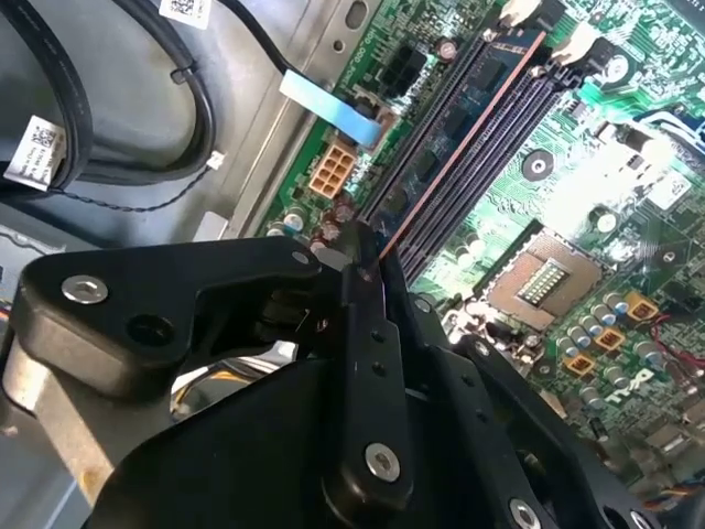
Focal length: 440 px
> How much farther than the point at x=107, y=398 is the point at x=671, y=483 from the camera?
15.3 centimeters, approximately.
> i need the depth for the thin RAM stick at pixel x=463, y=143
That's 14.0 centimeters.
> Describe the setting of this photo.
inside an open computer case
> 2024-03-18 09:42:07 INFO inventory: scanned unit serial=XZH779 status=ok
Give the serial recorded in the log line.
XZH779
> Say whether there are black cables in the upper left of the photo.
Yes, there are.
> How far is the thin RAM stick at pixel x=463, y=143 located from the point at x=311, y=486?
Looks like 11.3 centimeters.
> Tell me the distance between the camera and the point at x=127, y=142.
About 17.9 centimeters.
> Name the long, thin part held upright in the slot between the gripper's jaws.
a RAM stick
